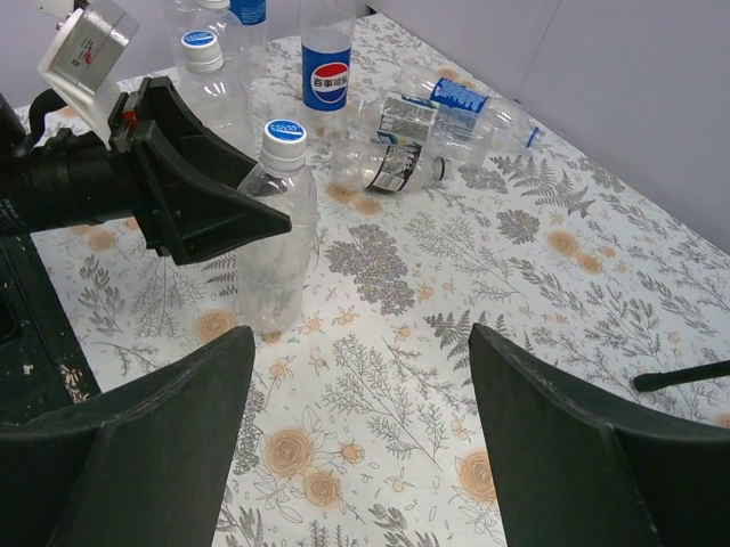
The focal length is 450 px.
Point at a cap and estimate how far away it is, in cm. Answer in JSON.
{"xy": [201, 48], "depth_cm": 36.3}
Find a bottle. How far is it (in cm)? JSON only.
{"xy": [272, 264], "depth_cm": 35.8}
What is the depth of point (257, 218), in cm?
30.0
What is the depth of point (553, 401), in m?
0.085
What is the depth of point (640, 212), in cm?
61.4
